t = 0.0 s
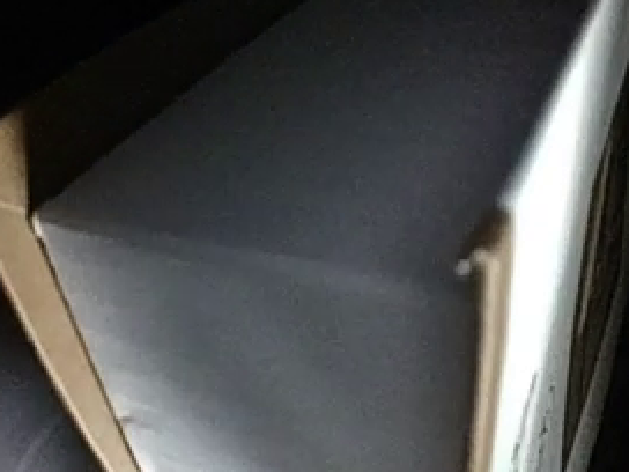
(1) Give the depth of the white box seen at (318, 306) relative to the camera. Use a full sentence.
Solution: The estimated depth of the white box seen at (318, 306) from the camera is 2.4 in.
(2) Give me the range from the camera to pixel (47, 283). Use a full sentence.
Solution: Seen from the camera, pixel (47, 283) lies at a depth of 2.8 in.
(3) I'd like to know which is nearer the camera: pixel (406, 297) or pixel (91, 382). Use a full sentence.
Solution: Weighing pixel (406, 297) against pixel (91, 382) for camera distance, the nearer is pixel (406, 297).
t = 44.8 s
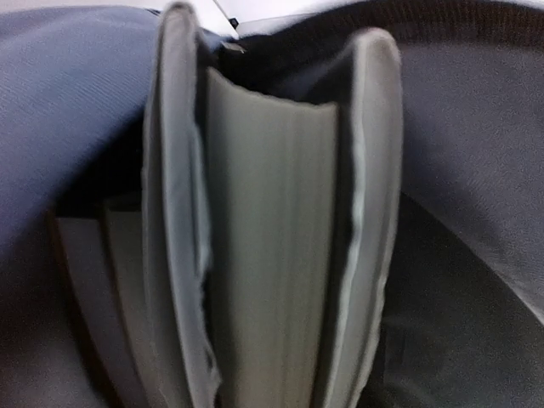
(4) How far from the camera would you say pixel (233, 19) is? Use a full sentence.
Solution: Along the camera's viewing axis, pixel (233, 19) is 23.0 in out.
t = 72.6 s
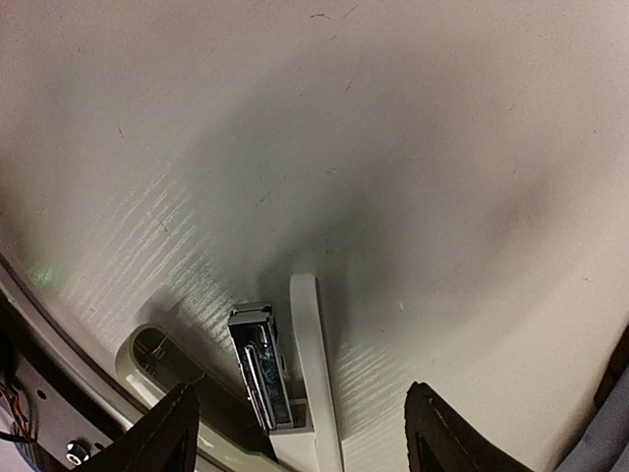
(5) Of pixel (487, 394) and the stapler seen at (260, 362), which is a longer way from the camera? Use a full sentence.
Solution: Of the two, pixel (487, 394) and the stapler seen at (260, 362), the farther is pixel (487, 394).
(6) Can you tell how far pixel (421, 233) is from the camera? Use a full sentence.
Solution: Measured from the camera, pixel (421, 233) is 4.9 in away.
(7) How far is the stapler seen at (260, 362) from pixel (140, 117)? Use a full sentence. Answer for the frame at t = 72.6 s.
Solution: Going straight from the stapler seen at (260, 362) to pixel (140, 117) covers 4.0 in.
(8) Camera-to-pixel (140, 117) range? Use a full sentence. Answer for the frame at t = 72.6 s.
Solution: The camera is separated from pixel (140, 117) by 4.5 in.
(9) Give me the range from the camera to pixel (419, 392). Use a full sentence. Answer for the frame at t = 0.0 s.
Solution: The depth of pixel (419, 392) is 2.4 in.
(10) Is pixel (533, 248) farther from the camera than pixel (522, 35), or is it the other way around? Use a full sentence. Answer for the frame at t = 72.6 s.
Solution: Comparing how far pixel (533, 248) and pixel (522, 35) are from the camera, the farther is pixel (533, 248).
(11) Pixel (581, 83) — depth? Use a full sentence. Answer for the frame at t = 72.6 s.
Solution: The distance between the lens and pixel (581, 83) is 4.3 in.
